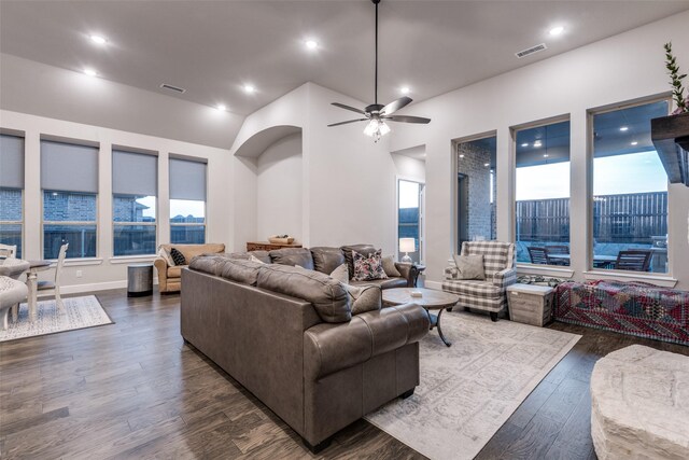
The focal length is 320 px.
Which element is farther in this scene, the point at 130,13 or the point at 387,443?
the point at 130,13

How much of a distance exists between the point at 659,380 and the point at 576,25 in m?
4.21

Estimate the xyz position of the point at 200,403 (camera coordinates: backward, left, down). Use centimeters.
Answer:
(-221, 99, 120)

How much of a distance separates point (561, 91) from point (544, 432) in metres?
4.68

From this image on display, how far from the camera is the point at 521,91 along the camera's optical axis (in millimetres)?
5062

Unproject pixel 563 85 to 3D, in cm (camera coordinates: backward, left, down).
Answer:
(-463, -318, -209)

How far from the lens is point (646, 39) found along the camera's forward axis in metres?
3.97

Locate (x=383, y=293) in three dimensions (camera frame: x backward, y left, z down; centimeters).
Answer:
(-370, -46, 74)

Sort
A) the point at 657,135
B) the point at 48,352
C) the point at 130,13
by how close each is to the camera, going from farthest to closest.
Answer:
the point at 130,13 > the point at 48,352 > the point at 657,135

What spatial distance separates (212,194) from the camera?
300 inches

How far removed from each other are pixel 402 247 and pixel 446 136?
7.48ft

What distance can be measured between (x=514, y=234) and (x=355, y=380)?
4442 mm

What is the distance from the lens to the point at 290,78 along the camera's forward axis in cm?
540

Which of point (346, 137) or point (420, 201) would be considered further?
point (420, 201)

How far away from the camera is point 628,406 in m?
1.54

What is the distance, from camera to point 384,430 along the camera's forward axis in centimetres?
190

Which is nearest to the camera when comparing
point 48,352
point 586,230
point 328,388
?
point 328,388

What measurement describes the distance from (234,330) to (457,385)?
175cm

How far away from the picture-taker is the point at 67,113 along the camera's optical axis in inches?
223

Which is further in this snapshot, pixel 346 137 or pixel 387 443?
pixel 346 137

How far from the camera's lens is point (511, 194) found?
5.29 m

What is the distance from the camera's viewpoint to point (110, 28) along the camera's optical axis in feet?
13.4

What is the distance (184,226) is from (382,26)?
5.92 meters
